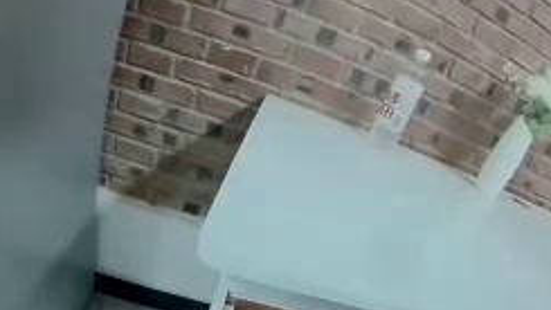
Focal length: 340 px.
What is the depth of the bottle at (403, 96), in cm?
70.1
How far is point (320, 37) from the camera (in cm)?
70.3
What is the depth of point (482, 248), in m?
0.483
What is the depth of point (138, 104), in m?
0.733
